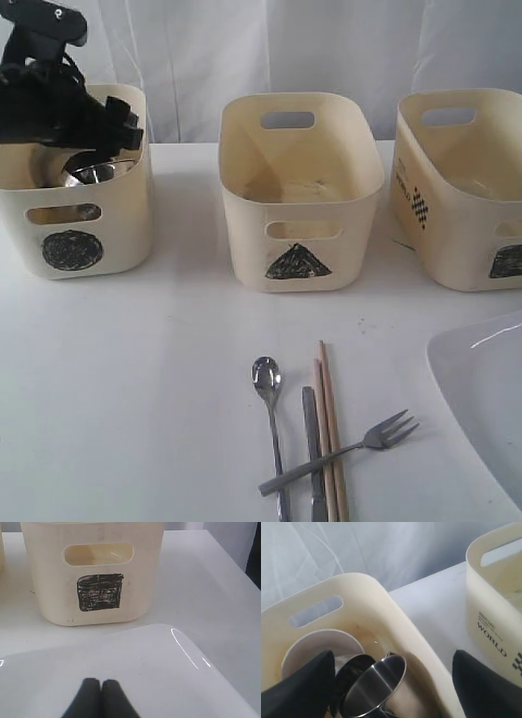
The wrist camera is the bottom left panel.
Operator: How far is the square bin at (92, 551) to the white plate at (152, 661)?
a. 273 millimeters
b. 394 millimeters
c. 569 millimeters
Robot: a
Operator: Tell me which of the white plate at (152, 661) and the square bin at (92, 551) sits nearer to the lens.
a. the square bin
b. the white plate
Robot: b
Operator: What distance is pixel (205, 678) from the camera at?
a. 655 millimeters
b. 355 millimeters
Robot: b
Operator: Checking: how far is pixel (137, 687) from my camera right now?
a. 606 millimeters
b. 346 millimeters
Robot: b
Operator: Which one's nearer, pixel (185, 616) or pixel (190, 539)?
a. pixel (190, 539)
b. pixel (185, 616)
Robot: b
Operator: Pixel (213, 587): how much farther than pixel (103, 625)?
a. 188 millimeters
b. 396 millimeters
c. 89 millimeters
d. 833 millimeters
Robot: c
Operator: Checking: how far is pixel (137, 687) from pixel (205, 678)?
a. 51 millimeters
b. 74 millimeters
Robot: b
